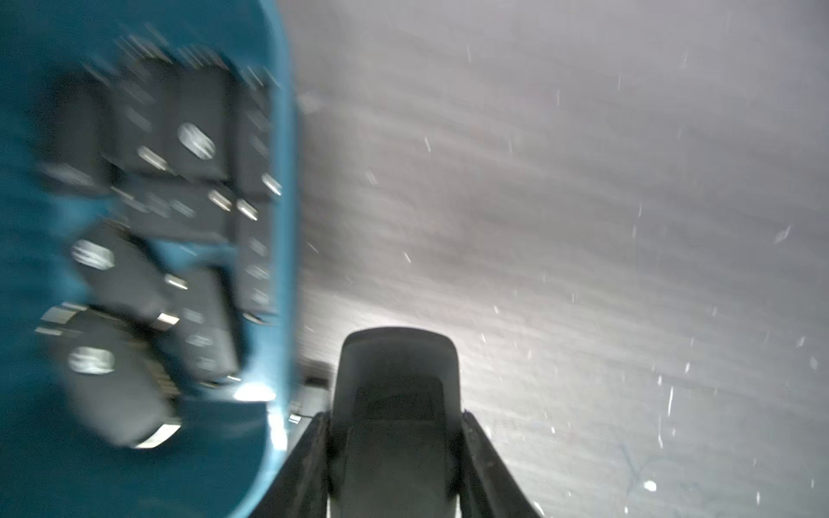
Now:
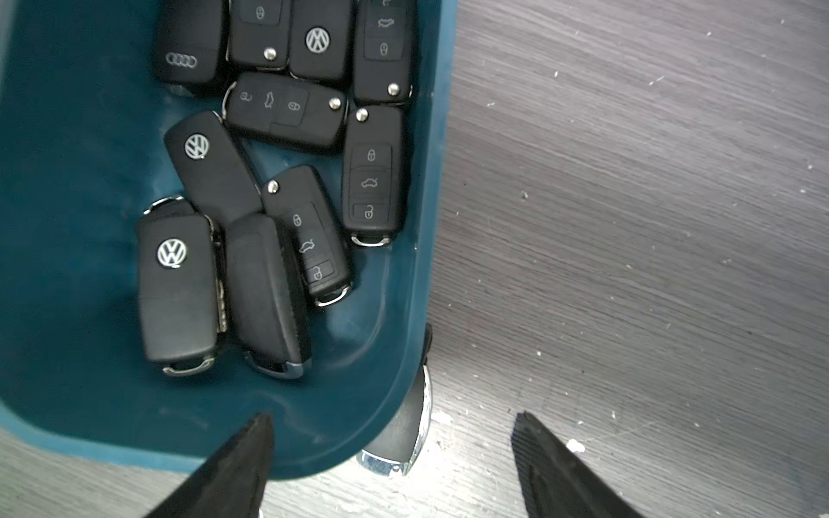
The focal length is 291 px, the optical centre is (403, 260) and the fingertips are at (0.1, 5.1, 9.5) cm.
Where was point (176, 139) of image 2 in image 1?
[76, 249]
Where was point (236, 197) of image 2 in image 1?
[147, 296]
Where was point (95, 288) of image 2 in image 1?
[26, 396]
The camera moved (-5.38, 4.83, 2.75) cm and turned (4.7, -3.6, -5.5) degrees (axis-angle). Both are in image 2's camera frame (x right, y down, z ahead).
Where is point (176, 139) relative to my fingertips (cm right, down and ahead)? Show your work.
In image 1: (76, 249)
Lens distortion: small
Corrected for the turn = (76, 249) rotated by (-4.7, 3.6, 5.5) degrees = (117, 244)
Parallax in y = 244 − 139 = 105 px
Pixels from centre = 244 − 260 = -16 px
Depth = (focal length × move down − pixels from centre × move ahead) ÷ parallax = (291 × 4.83 − (-16) × 2.75) ÷ 105 = (1405.53 − (-44)) ÷ 105 = 1449.53 ÷ 105 = 13.8 cm
Right of the camera ≈ -10.8 cm
Down from the camera ≈ -5.4 cm
Offset = (right, down, depth) − fingertips = (-10.8, -5.4, 13.8) − (0.1, 5.1, 9.5) = (-10.9, -10.5, 4.3) cm
If I closed now, would that point be between the fingertips? no
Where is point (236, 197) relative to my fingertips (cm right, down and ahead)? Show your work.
In image 1: (147, 296)
Lens distortion: small
Corrected for the turn = (147, 296) rotated by (-4.7, 3.6, 5.5) degrees = (172, 295)
Parallax in y = 295 − 197 = 98 px
Pixels from centre = 295 − 260 = 35 px
Depth = (focal length × move down − pixels from centre × move ahead) ÷ parallax = (291 × 4.83 − 35 × 2.75) ÷ 98 = (1405.53 − 96.25) ÷ 98 = 1309.28 ÷ 98 = 13.4 cm
Right of the camera ≈ -7.7 cm
Down from the camera ≈ -2.7 cm
Offset = (right, down, depth) − fingertips = (-7.7, -2.7, 13.4) − (0.1, 5.1, 9.5) = (-7.8, -7.8, 3.9) cm
If I closed now, would that point be between the fingertips? no
